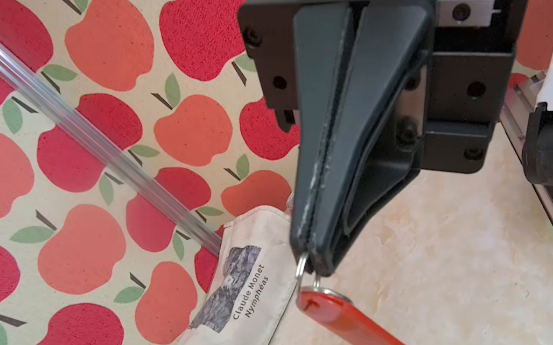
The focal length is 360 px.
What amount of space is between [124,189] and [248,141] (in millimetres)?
322

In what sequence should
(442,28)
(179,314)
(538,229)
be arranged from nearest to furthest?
(442,28) → (538,229) → (179,314)

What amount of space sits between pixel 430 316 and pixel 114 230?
2.217 feet

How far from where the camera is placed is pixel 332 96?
0.111 meters

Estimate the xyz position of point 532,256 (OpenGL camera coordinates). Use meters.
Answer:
(0.313, -0.095, -0.401)

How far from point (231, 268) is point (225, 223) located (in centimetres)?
28.0

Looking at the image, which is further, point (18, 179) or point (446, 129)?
point (18, 179)

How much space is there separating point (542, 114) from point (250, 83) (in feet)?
1.656

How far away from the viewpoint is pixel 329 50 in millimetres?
119

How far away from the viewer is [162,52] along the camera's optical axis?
2.393 ft

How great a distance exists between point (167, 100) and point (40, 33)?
0.242 metres

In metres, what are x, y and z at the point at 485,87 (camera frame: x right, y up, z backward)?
(0.078, 0.029, -0.131)

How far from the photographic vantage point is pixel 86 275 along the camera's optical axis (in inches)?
29.00

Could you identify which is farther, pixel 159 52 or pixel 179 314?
pixel 179 314

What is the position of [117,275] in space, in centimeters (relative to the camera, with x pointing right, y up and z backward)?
(-32.9, -20.7, -78.0)

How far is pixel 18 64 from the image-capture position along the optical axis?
802 mm

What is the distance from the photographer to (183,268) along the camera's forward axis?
909 mm

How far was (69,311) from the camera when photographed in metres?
0.683

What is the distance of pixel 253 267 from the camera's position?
0.665 metres

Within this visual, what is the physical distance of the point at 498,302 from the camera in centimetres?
39.2

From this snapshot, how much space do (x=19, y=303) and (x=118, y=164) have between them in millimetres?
336

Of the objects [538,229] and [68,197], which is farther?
[68,197]

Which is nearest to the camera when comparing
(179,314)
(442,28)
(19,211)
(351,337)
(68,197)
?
(351,337)
